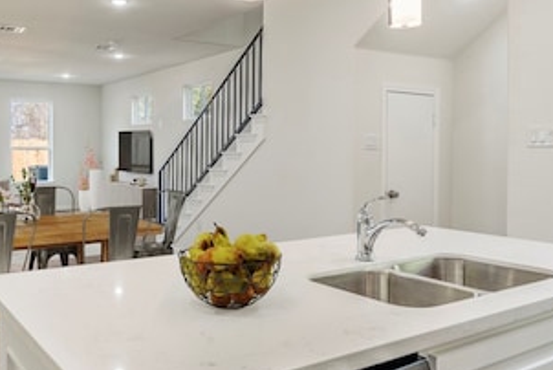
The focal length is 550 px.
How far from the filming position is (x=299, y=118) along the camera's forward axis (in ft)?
15.7

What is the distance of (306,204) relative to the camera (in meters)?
4.72

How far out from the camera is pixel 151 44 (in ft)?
22.8

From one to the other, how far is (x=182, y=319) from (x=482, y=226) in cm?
434

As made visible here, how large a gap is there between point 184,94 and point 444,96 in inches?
181

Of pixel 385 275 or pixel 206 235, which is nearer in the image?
pixel 206 235

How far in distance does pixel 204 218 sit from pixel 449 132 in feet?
8.54

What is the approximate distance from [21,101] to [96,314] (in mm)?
10132

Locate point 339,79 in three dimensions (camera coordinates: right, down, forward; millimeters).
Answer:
(475, -845, 4401)

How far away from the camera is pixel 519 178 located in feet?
11.4

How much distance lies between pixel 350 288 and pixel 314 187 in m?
2.73

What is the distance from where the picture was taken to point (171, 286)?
1590mm

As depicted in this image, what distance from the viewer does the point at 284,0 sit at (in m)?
4.91

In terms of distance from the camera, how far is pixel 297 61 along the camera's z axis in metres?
4.79

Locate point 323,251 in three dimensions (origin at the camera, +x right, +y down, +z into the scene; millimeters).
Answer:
(162, 246, 2153)

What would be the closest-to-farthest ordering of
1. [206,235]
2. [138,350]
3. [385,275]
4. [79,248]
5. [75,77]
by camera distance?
1. [138,350]
2. [206,235]
3. [385,275]
4. [79,248]
5. [75,77]

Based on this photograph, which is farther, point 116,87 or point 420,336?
point 116,87

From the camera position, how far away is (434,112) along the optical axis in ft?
16.3

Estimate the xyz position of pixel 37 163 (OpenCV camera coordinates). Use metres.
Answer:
(-4.85, -0.43, 10.51)

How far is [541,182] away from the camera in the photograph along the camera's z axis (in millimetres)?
3377

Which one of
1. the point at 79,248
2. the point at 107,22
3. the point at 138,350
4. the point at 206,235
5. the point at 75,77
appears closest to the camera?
the point at 138,350

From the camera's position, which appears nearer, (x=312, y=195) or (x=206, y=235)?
(x=206, y=235)

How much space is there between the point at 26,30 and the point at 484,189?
5093 mm
